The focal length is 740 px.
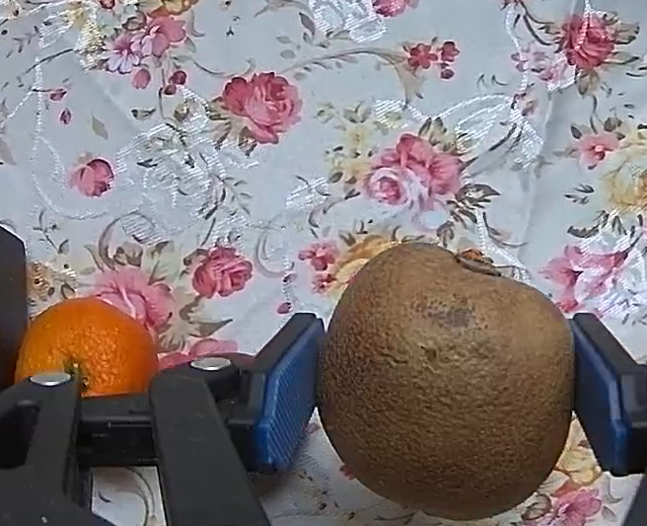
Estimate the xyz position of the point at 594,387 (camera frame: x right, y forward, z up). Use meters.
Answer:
(0.044, 0.115, -0.021)

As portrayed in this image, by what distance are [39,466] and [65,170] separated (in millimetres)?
160

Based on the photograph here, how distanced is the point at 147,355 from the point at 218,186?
0.189 feet

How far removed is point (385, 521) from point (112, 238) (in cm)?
11.5

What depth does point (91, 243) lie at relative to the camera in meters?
0.219

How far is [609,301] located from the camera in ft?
0.691

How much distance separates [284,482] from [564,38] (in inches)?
6.51

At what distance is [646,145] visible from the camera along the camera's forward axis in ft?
0.715

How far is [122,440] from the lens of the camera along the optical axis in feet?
0.331

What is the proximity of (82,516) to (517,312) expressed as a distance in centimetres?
8.2

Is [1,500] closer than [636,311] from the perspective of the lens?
Yes

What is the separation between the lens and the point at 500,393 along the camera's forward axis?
11.9 cm

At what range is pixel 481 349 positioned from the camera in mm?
120

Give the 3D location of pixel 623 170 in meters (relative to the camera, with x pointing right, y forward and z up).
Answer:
(0.094, 0.217, 0.028)

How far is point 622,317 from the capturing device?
0.209 m

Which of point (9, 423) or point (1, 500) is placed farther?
point (9, 423)

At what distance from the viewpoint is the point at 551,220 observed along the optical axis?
0.216 metres

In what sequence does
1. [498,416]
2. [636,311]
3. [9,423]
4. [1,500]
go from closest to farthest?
[1,500]
[9,423]
[498,416]
[636,311]

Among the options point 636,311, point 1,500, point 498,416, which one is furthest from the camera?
point 636,311

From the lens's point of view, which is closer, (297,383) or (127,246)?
(297,383)

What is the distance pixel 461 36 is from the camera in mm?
230

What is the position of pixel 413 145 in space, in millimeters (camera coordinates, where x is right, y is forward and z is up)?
(27, 222, 36)
